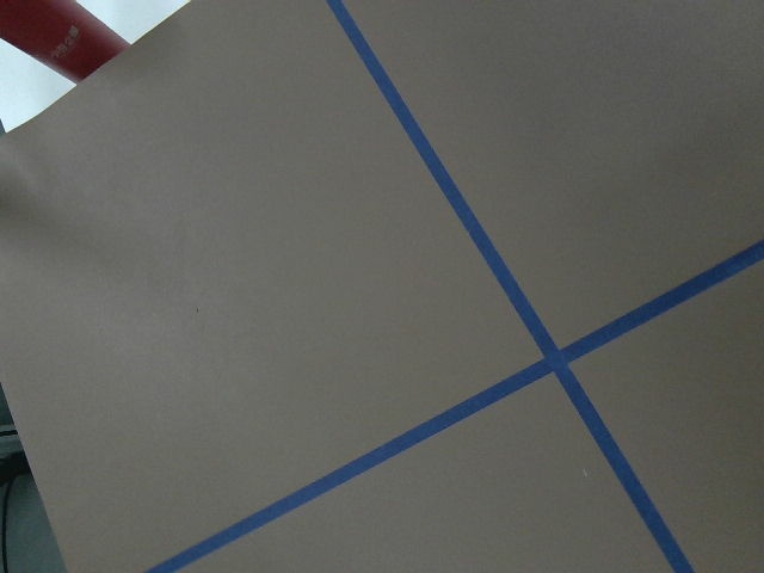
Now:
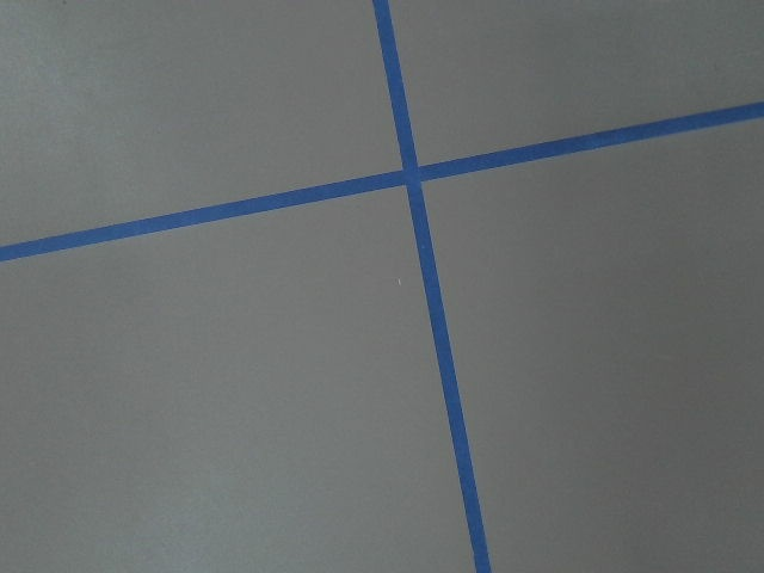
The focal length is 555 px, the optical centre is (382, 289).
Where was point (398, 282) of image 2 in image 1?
[583, 474]
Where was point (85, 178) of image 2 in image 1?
[253, 458]
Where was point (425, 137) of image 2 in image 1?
[556, 319]
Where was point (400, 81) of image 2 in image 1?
[511, 275]
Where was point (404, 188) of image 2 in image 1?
[552, 375]
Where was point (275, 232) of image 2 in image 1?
[440, 458]
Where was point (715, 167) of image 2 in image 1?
out of view
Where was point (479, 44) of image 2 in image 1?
[574, 215]
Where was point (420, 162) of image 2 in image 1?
[560, 345]
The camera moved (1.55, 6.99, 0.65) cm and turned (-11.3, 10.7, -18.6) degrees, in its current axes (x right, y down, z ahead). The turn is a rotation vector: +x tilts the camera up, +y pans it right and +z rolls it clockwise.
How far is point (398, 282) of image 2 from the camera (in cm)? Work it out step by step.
Match in image 1: (583, 474)
Lens distortion: small
Without the rotation = (583, 474) rotated by (11.3, -10.7, 18.6) degrees = (421, 388)
Shift in y = 388 - 282 = 106 px
Pixels from centre = 388 - 289 = 99 px
Depth = (focal length * move down - pixels from centre * move ahead) / shift = (555 * 6.99 - 99 * 0.65) / 106 = (3879.45 - 64.35) / 106 = 3815.1 / 106 = 36.0 cm
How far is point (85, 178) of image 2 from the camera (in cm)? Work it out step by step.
Match in image 1: (253, 458)
Lens distortion: small
Without the rotation = (253, 458) rotated by (11.3, -10.7, 18.6) degrees = (113, 285)
Shift in y = 285 - 178 = 107 px
Pixels from centre = 285 - 289 = -4 px
Depth = (focal length * move down - pixels from centre * move ahead) / shift = (555 * 6.99 - (-4) * 0.65) / 107 = (3879.45 - (-2.6)) / 107 = 3882.05 / 107 = 36.3 cm
